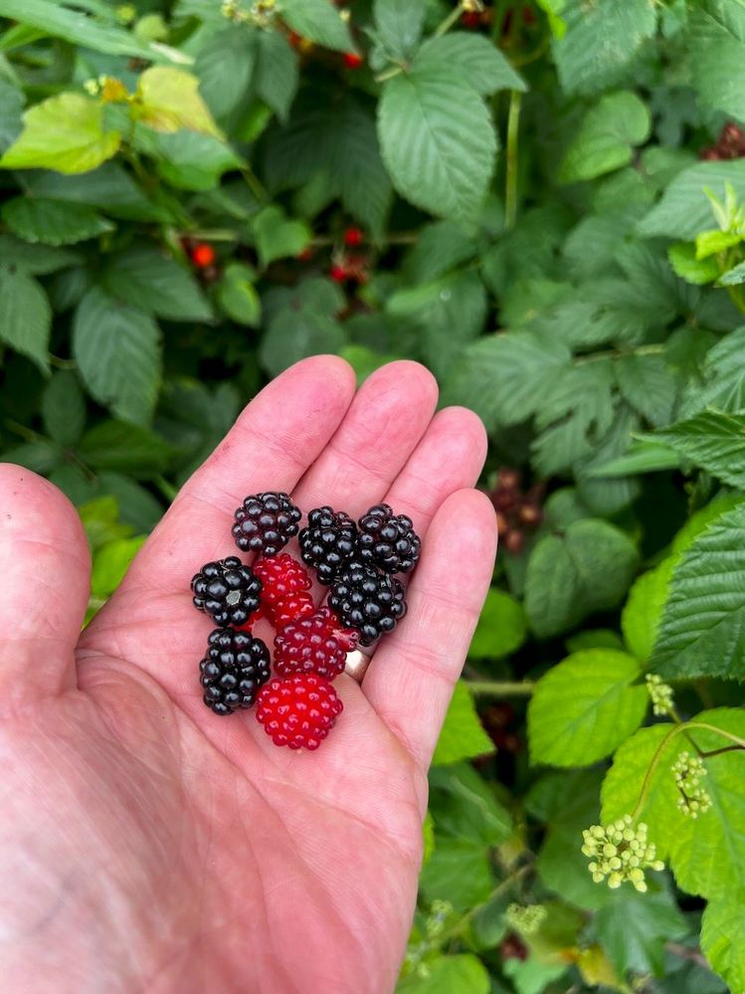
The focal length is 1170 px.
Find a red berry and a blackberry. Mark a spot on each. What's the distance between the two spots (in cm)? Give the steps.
Red berry: pixel (298, 709), depth ~ 29.2 cm
Blackberry: pixel (233, 670), depth ~ 29.6 cm
Difference across the image ~ 1.9 cm
Depth difference = 29.6 - 29.2 = 0.4 cm
Distance = sqrt(difference across the image**2 + depth difference**2) = sqrt(1.9**2 + 0.4**2) = 1.9 cm
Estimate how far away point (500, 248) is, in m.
0.415
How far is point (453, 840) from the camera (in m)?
0.349
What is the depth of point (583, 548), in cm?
34.7
